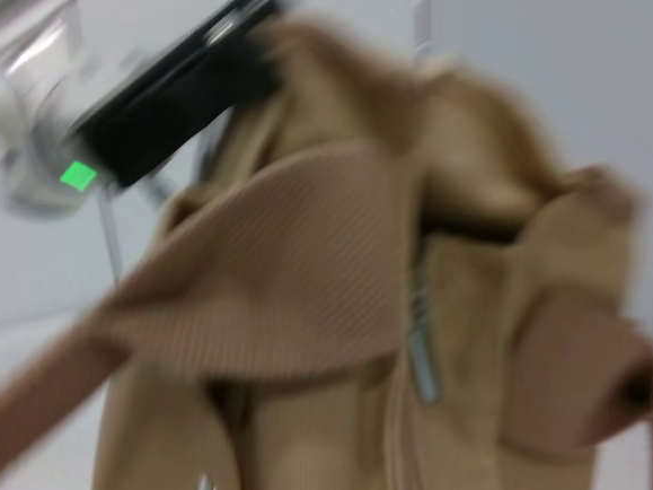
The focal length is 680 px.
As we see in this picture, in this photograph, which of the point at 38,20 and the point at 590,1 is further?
the point at 590,1

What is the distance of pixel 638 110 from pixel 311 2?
37.6cm

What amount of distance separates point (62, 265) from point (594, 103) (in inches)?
23.07

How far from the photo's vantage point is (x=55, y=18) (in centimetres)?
34.3

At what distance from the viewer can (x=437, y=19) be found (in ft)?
2.708

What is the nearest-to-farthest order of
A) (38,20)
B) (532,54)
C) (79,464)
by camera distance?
(38,20)
(79,464)
(532,54)

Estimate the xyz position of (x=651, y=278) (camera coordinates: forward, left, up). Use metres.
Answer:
(0.603, -0.284, -0.029)

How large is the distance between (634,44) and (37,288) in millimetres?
654

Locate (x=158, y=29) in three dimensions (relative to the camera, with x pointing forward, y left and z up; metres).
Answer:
(0.741, 0.180, 0.230)

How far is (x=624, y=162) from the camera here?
1.999 ft

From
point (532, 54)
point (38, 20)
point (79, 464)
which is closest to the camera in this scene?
point (38, 20)

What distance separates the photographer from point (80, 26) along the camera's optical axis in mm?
716

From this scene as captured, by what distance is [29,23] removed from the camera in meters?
0.334

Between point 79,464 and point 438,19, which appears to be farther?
point 438,19

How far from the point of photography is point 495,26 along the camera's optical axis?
29.36 inches

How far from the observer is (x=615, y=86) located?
604 mm

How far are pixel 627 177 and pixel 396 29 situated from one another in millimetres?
339

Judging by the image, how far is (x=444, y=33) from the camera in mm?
820

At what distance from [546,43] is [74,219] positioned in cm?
53.4

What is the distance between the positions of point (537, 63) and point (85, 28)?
46.7cm

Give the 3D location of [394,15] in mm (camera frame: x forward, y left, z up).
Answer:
(811, -79, 270)

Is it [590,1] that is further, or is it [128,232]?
[128,232]

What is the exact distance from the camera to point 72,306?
0.800 m
